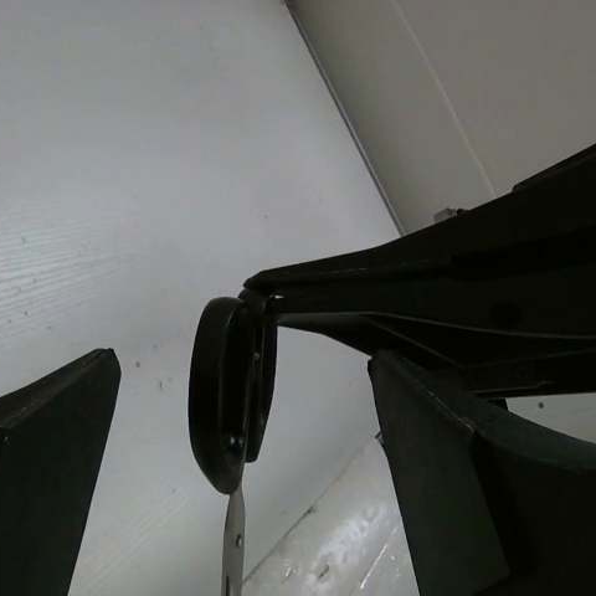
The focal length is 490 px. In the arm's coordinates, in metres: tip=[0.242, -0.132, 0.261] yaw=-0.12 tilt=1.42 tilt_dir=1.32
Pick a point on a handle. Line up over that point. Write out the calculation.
Handle: pixel (226, 409)
Where the gripper would land: (244, 357)
Error right in the image ≈ -0.010 m
Error up in the image ≈ -0.018 m
Image right, in the arm's axes = (cos(yaw), sin(yaw)) = (cos(-0.12), sin(-0.12)) = (0.993, -0.120)
Image up, in the arm's axes = (-sin(yaw), cos(yaw)) = (0.120, 0.993)
Move = error right × image right + error up × image up = -0.010 × (0.993, -0.120) + (-0.018) × (0.120, 0.993) = (-0.012, -0.017) m
Target = tip + move = (0.242, -0.132) + (-0.012, -0.017) = (0.230, -0.149) m
Length of the move = √((-0.012)² + (-0.017)²) = 0.021 m
Lined up before moving (within 0.02 m)? 0.021 ≥ 0.02, so no
